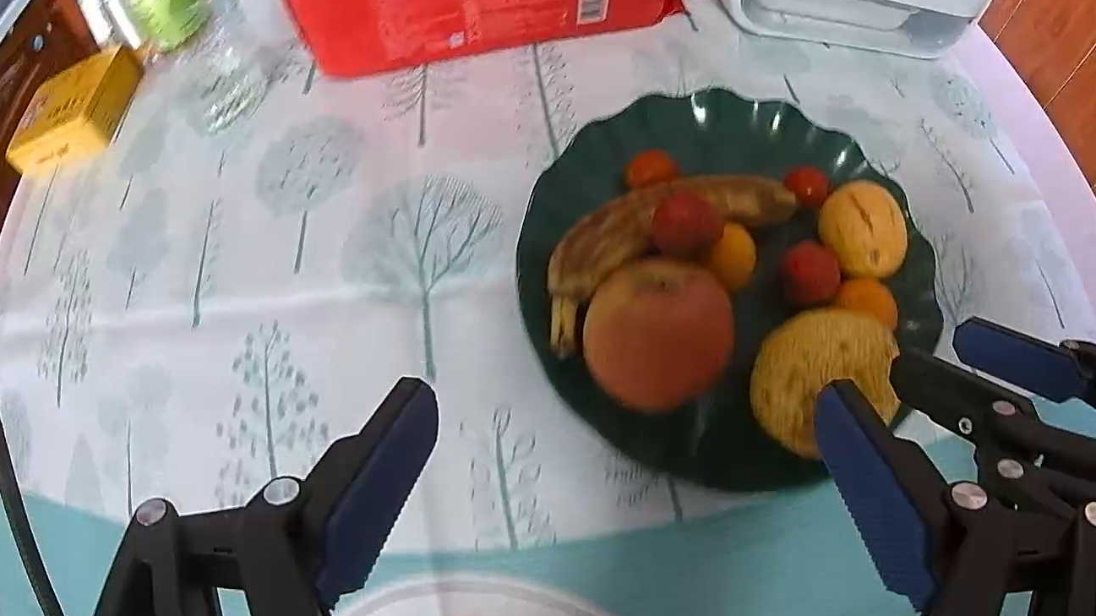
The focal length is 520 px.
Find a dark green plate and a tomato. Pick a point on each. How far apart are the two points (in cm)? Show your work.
Dark green plate: at (714, 441), depth ≈ 22.7 cm
Tomato: at (653, 166), depth ≈ 28.2 cm
Difference across the image ≈ 13.6 cm
Depth difference = 28.2 - 22.7 = 5.5 cm
Straight-line distance = sqrt(difference across the image^2 + depth difference^2) = sqrt(13.6^2 + 5.5^2) = 14.7 cm
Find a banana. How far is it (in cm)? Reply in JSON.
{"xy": [611, 235], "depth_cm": 25.0}
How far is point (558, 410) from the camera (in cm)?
24.3
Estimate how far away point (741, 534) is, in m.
0.219
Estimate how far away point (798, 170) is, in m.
0.298
